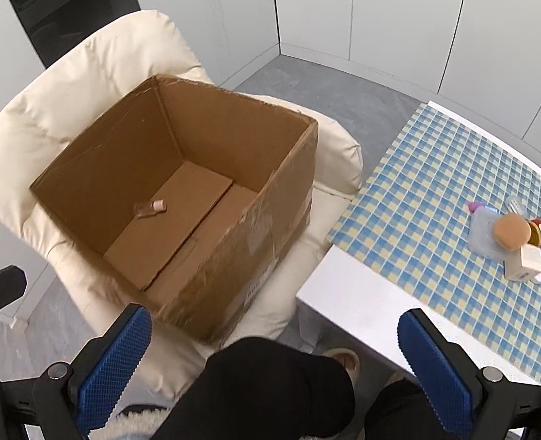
<question>Compare point (131,166) with point (319,44): which one is closer to the camera?</question>
<answer>point (131,166)</answer>
<question>Compare point (116,96) with point (277,154): which one is closer to the camera?</question>
<answer>point (277,154)</answer>
<question>Compare point (97,88) with point (48,356): which one is closer to the camera?</question>
<answer>point (97,88)</answer>
